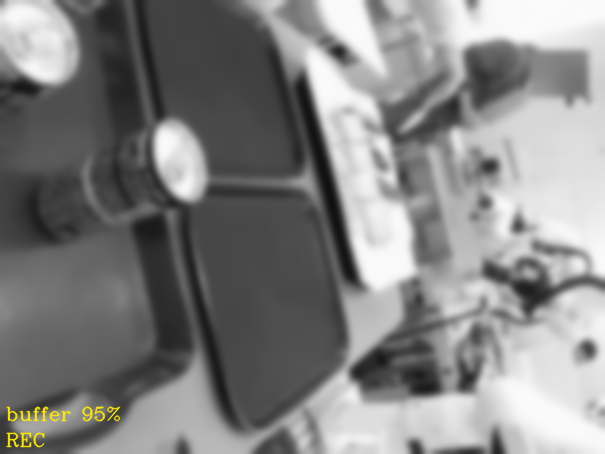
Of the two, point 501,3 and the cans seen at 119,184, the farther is point 501,3.
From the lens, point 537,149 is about four hundred four centimetres away.
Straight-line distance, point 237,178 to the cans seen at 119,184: thirty-two centimetres.
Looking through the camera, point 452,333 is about two hundred seventy-one centimetres away.
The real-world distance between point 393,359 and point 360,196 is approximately two hundred twenty-two centimetres.
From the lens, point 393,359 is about two hundred ninety-two centimetres away.
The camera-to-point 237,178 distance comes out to sixty-four centimetres.
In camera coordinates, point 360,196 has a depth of eighty-eight centimetres.
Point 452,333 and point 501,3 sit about two hundred seventy centimetres from each other.
